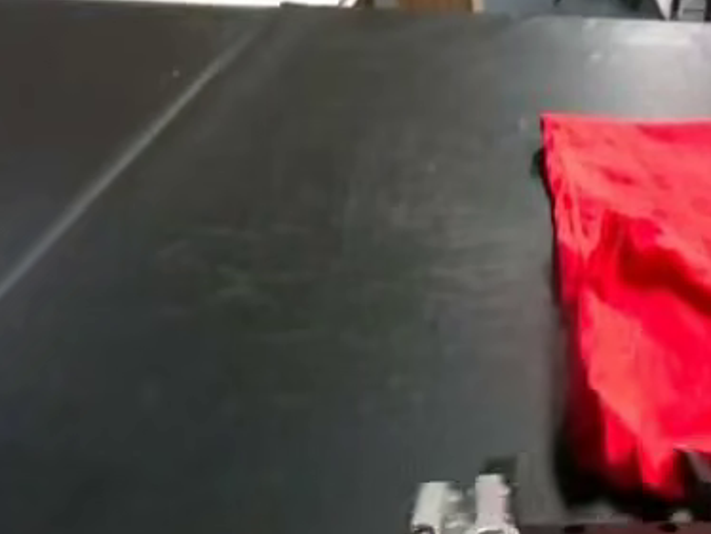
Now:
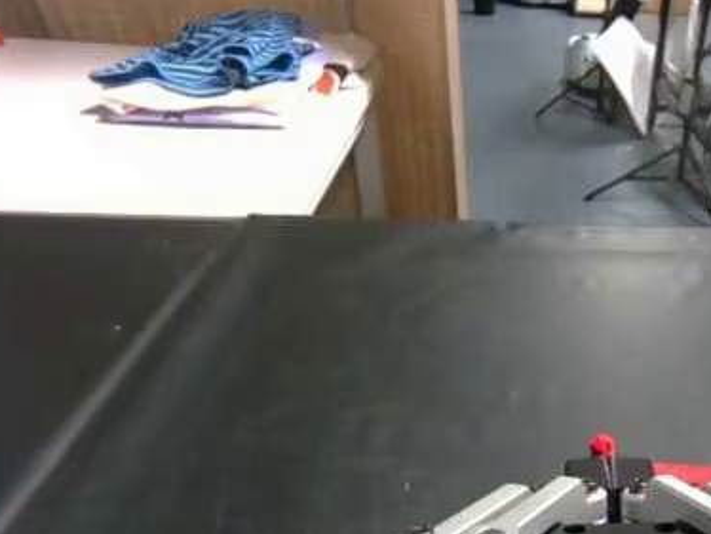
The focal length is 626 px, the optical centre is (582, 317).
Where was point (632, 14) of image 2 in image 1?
out of view
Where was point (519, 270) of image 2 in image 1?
[532, 47]
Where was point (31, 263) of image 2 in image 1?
[91, 33]
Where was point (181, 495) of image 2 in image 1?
[245, 174]
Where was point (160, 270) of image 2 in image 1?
[206, 41]
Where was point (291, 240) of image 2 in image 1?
[322, 22]
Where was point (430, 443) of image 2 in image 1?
[452, 151]
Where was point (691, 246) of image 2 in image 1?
[694, 35]
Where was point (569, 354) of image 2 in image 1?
[575, 102]
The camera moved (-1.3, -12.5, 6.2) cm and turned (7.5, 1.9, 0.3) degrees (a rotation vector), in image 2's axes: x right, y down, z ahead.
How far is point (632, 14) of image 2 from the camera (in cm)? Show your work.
Match in image 1: out of view, so can't triangulate
Estimated depth ≈ 365.7 cm
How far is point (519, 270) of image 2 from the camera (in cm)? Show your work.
Match in image 1: (532, 47)
Lens distortion: small
Without the rotation = (532, 47) rotated by (-7.5, -1.9, -0.3) degrees = (513, 139)
Disparity in y = 139 - 270 = -131 px
Pixels from centre = 139 - 317 = -178 px
Depth = (focal length × move down - pixels from centre × move ahead) / disparity = (626 × (-12.5) - (-178) × 6.2) / (-131) = (-7825 - (-1103.6)) / (-131) = -6721.4 / (-131) = 51.3 cm
